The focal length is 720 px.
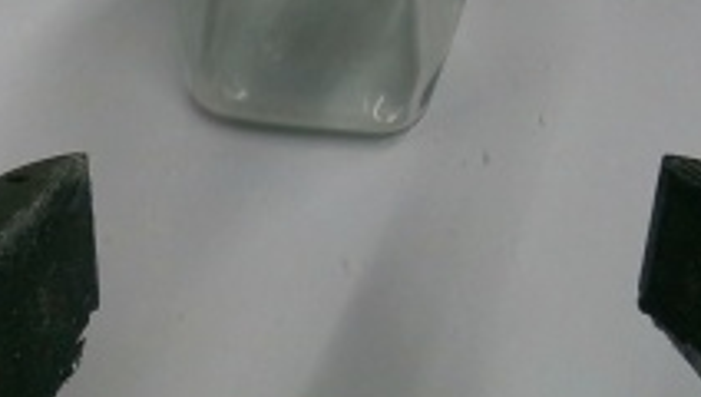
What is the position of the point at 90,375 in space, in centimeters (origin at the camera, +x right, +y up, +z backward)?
(-5.9, -4.0, -16.3)

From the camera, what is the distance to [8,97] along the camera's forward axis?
0.654ft

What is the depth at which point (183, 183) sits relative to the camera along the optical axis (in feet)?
0.632

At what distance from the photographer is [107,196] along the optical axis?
7.38 inches

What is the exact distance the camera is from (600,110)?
229 millimetres

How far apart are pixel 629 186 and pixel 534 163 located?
0.094ft

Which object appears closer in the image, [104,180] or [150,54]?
[104,180]

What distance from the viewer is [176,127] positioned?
0.202m

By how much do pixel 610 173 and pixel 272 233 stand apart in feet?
0.334

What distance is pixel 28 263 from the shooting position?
0.076 metres

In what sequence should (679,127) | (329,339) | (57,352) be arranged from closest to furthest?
(57,352) → (329,339) → (679,127)

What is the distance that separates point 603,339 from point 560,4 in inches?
4.82

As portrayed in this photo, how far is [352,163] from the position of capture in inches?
8.03

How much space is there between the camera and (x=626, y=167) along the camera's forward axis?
218 mm

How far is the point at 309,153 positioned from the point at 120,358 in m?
0.075

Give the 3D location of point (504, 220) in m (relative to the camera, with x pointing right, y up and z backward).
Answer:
(0.042, -0.006, -0.202)

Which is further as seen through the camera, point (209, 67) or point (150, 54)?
point (150, 54)

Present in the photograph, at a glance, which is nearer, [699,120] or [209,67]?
[209,67]

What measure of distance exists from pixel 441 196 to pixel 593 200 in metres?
0.045

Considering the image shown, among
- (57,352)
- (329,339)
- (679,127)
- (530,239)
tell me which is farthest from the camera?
(679,127)

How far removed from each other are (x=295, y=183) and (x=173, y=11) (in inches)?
2.99

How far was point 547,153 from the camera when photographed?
0.710ft

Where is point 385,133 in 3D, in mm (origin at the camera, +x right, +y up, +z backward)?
(10, 19, -207)
